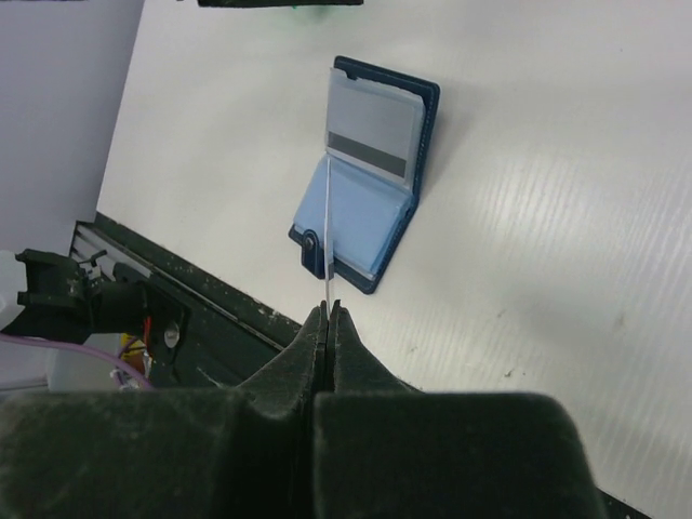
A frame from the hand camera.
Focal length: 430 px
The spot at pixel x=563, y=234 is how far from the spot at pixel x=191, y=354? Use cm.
Roughly 38.3 centimetres.
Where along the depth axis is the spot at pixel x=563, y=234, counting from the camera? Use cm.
About 24.3 centimetres from the camera.
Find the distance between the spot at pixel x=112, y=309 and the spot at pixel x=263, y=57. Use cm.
Straight line: 32.4 centimetres.
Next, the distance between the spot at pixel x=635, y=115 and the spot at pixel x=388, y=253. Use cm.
My estimate is 16.7 centimetres.
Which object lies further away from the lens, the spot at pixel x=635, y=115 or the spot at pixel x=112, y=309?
Farther: the spot at pixel x=112, y=309
